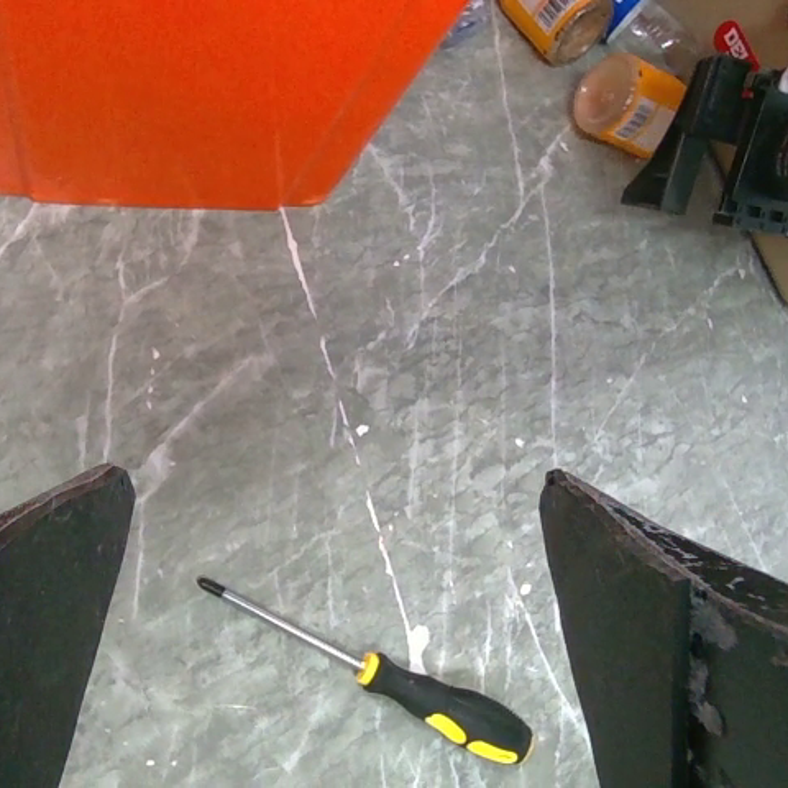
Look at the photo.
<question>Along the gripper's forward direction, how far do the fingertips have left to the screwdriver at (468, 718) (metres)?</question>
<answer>Around 0.025 metres forward.</answer>
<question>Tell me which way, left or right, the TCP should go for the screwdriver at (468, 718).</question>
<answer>Confirmed: right.</answer>
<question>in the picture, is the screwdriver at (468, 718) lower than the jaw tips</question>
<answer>Yes.</answer>
